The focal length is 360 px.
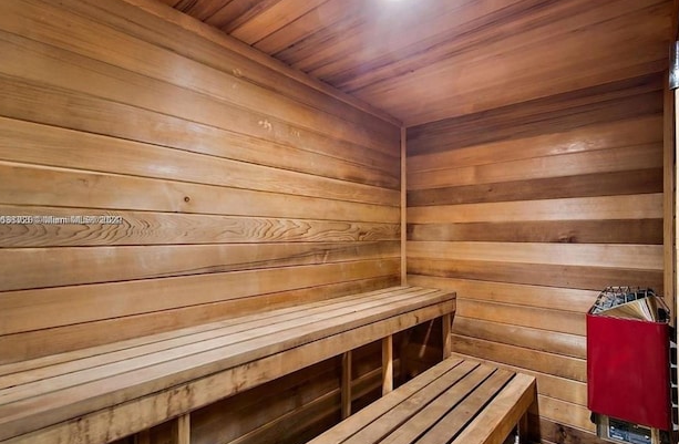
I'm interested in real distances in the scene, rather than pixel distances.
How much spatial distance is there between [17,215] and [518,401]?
2221 millimetres

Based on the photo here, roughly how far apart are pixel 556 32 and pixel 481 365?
1.90 metres

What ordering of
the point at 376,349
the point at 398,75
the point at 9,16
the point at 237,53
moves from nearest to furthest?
the point at 9,16 < the point at 237,53 < the point at 398,75 < the point at 376,349

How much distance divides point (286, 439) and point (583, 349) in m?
1.74

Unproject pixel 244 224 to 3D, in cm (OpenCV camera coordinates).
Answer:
(-45, 1, 172)

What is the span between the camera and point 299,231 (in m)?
2.00

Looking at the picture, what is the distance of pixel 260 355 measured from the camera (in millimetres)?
1317

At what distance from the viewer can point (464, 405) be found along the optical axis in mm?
1766

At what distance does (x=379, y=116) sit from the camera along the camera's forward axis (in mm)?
2619

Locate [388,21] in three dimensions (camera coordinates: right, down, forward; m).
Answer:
(0.21, -0.85, 1.53)

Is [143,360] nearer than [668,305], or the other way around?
[143,360]

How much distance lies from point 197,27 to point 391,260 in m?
1.91

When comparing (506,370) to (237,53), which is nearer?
(237,53)

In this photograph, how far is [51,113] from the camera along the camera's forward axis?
117 cm

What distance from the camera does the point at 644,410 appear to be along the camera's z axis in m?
1.57

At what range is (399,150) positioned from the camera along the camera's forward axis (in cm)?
285

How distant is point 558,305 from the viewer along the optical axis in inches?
86.1

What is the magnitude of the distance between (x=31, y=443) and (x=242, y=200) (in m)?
1.10

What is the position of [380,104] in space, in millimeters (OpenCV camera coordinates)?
(281, -807, 2502)

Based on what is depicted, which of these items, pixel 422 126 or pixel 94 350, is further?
pixel 422 126

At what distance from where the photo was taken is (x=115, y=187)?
131 cm

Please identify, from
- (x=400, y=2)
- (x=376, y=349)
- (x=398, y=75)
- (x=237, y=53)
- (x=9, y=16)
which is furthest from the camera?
(x=376, y=349)

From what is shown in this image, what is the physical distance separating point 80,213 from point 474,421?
1780 mm
